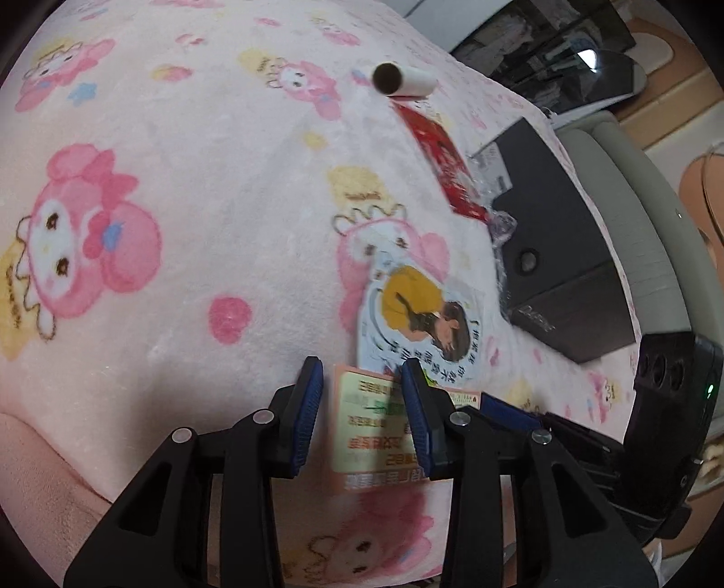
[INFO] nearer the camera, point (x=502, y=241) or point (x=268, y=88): point (x=268, y=88)
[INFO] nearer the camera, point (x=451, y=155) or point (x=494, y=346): point (x=494, y=346)
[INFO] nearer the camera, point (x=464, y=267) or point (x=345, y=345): point (x=345, y=345)
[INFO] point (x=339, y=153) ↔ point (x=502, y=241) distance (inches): 6.9
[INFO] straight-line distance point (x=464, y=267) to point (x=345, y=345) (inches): 4.5
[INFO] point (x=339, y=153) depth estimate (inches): 6.1
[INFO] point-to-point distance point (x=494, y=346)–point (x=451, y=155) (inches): 7.8
